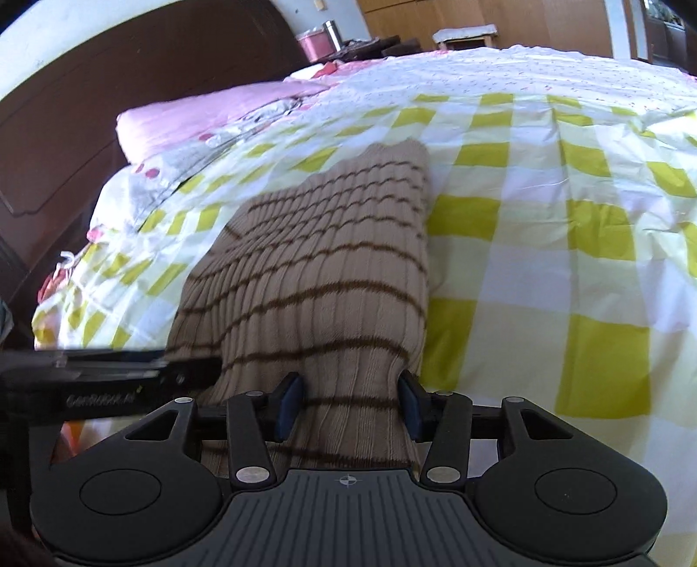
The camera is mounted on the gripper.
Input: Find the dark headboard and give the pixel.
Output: (x=109, y=87)
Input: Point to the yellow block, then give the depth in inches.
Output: This photo doesn't show any yellow block.
